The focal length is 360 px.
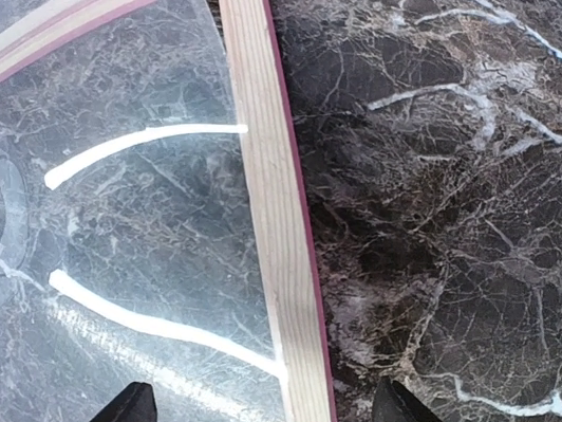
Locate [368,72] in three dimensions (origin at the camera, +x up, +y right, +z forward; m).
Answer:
(0.059, 0.038, 0.145)

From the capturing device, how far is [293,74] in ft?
0.496

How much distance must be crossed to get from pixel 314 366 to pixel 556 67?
17.6 cm

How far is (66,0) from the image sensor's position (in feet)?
0.595

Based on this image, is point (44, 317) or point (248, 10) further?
point (44, 317)

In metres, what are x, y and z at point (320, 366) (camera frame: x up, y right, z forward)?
(-0.064, 0.017, 0.140)

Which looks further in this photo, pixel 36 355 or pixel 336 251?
pixel 36 355

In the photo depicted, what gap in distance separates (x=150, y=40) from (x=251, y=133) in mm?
81

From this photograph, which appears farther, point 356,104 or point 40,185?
point 40,185

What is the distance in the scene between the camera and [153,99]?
0.539 feet

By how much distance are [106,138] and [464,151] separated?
170mm

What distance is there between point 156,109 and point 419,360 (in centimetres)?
16.6

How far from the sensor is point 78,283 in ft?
0.560

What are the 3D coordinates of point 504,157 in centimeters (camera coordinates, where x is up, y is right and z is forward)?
(2.3, 9.5, 13.3)

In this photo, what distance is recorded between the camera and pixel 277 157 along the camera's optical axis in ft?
0.478

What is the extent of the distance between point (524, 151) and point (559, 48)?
60mm

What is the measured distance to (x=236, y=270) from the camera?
154 millimetres

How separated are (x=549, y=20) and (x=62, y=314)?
301 mm

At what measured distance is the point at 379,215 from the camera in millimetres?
143

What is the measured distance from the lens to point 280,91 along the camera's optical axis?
0.477 feet

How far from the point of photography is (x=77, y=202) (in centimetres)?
17.2
